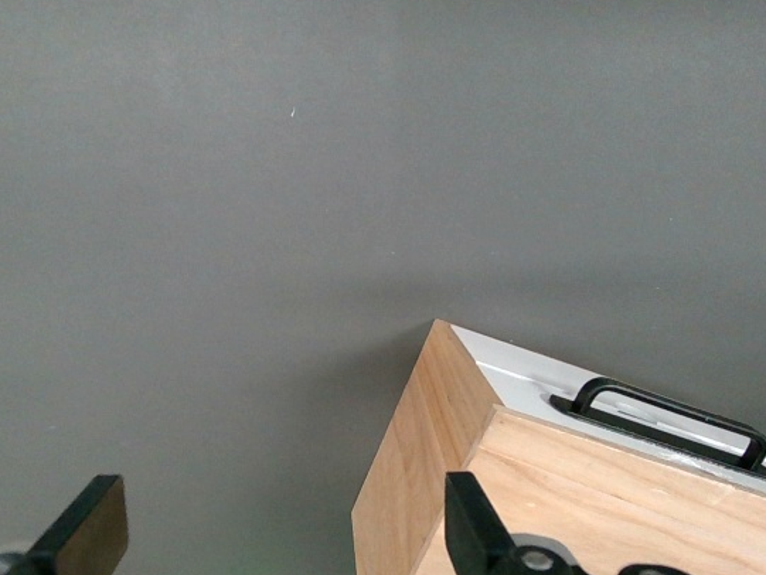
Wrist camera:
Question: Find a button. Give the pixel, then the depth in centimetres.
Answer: This image doesn't seem to have a button in it.

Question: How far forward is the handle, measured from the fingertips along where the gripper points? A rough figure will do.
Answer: About 30 cm

